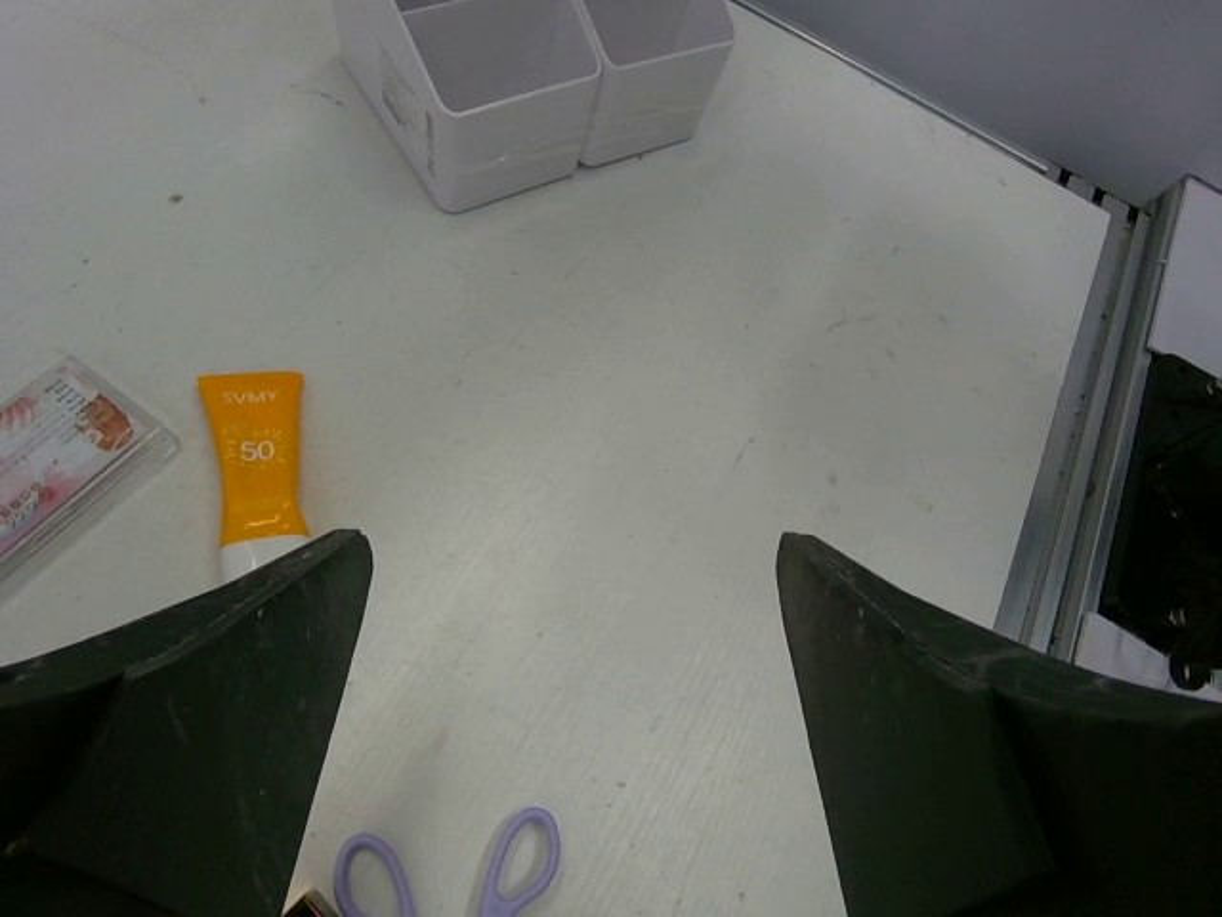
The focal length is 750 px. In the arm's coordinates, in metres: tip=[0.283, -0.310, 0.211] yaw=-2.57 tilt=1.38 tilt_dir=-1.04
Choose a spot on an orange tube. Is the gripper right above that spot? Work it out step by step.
Orange tube: pixel (256, 469)
Where the gripper would land: (496, 714)
Offset right in the image: about -0.111 m
Offset up in the image: about 0.092 m
Image right, in the arm's axes = (cos(yaw), sin(yaw)) = (cos(-2.57), sin(-2.57)) = (-0.841, -0.541)
Image up, in the arm's axes = (-sin(yaw), cos(yaw)) = (0.541, -0.841)
Move = offset right * image right + offset up * image up = -0.111 * (-0.841, -0.541) + 0.092 * (0.541, -0.841) = (0.143, -0.017) m
New position = tip + move = (0.283, -0.310) + (0.143, -0.017) = (0.426, -0.327) m
Length of the move = sqrt(0.143^2 + (-0.017)^2) = 0.144 m
Lined up (within 0.02 m)? 0.144 >= 0.02, so no
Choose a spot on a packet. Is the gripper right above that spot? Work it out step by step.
Packet: pixel (58, 449)
Where the gripper would land: (496, 714)
Offset right in the image: about -0.194 m
Offset up in the image: about 0.095 m
Image right, in the arm's axes = (cos(yaw), sin(yaw)) = (cos(-2.57), sin(-2.57)) = (-0.841, -0.541)
Image up, in the arm's axes = (-sin(yaw), cos(yaw)) = (0.541, -0.841)
Move = offset right * image right + offset up * image up = -0.194 * (-0.841, -0.541) + 0.095 * (0.541, -0.841) = (0.215, 0.025) m
New position = tip + move = (0.283, -0.310) + (0.215, 0.025) = (0.498, -0.285) m
Length of the move = sqrt(0.215^2 + 0.025^2) = 0.216 m
Lined up (within 0.02 m)? 0.216 >= 0.02, so no
